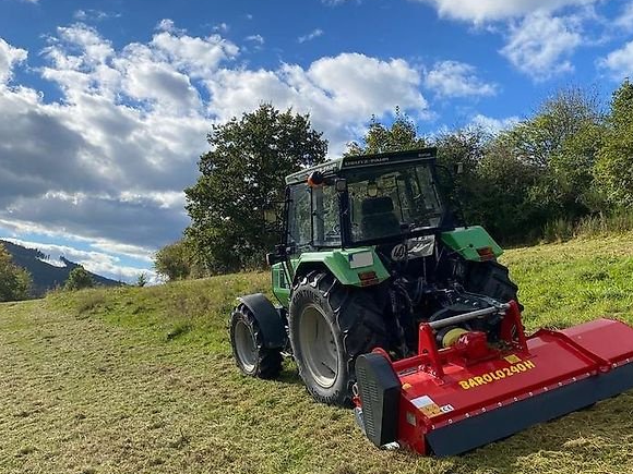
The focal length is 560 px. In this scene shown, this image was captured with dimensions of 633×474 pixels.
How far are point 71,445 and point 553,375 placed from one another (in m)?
3.89

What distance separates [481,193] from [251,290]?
12.8 metres

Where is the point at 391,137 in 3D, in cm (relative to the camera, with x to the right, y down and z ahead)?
(350, -463, 2653)

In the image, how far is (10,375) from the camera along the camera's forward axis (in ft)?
26.0

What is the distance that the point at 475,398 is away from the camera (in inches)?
134

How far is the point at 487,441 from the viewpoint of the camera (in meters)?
3.30

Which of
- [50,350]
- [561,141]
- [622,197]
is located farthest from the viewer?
[561,141]

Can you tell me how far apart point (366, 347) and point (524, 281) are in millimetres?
5121

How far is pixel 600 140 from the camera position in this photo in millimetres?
19669

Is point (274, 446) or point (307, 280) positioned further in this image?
point (307, 280)

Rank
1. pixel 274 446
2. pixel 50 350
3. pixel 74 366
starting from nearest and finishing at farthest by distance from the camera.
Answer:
pixel 274 446, pixel 74 366, pixel 50 350

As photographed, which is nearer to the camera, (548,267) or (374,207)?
(374,207)

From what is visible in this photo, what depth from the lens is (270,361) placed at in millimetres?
5935

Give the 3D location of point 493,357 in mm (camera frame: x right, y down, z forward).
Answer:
(1189, 814, 3746)

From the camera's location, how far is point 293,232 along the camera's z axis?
6.03 meters

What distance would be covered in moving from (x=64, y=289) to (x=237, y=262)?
8.64 metres

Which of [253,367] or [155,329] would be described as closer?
[253,367]

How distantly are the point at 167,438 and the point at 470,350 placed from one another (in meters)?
2.59

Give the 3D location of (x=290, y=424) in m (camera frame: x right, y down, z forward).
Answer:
(-0.21, 1.53, 4.52)

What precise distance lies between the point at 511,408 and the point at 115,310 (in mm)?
11719

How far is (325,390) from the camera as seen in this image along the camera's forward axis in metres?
4.79

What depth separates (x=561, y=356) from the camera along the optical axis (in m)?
3.82

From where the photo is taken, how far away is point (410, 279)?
4.81 m
